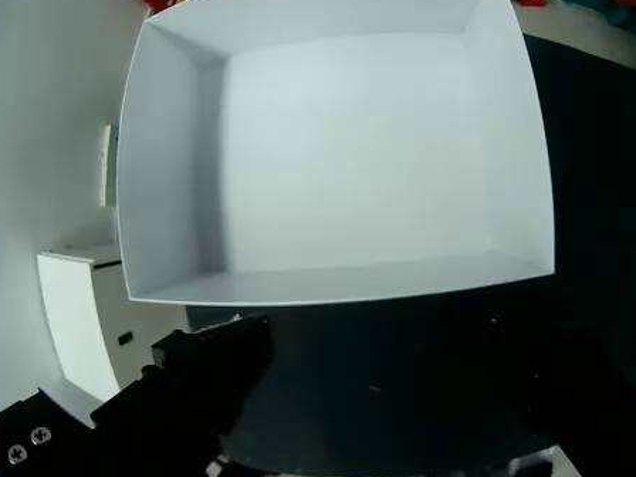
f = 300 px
What's the distance from my viewpoint to the point at (x=266, y=166)?
35.3 centimeters
Quick one: depth of the point at (x=547, y=7)?
81.9 centimeters
Camera-to-point at (x=225, y=200) range?
36.7 centimeters
Between the point at (x=547, y=7) and the point at (x=318, y=67), how far is it?
152.6 centimeters
How much distance separates the camera from the point at (x=379, y=230)?
33.4 centimeters
Compute the depth of the point at (x=378, y=325) in camera coordinates.
34.6 centimeters
What's the spatial distance between the point at (x=379, y=230) and the point at (x=225, y=200)?
19.5 centimeters
Give the depth of the point at (x=196, y=138) relative to the camera.
36.9 centimeters
